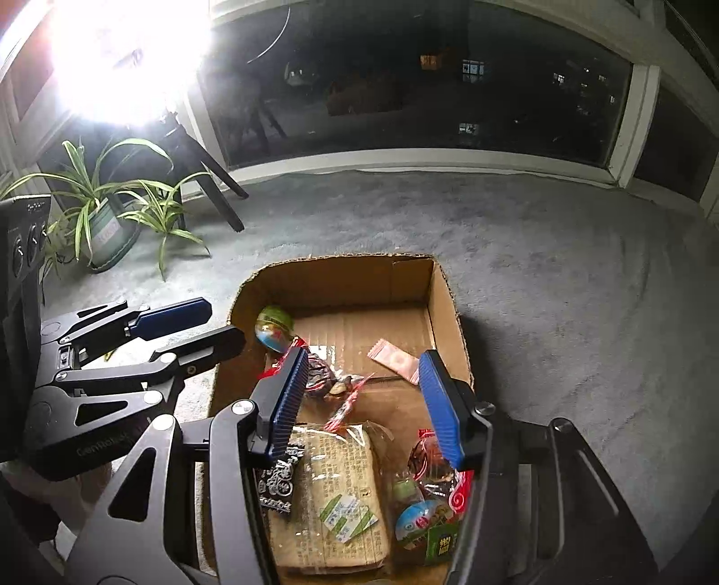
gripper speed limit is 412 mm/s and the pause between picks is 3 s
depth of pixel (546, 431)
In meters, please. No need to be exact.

Somewhere near 0.06 m.

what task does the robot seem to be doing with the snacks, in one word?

packing

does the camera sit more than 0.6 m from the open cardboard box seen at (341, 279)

no

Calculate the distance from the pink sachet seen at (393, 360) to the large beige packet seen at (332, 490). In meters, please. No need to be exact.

About 0.12 m.

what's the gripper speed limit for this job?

412 mm/s

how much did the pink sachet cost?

can't tell from the photo

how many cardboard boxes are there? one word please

one

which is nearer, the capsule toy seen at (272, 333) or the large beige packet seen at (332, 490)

The large beige packet is nearer the lens.

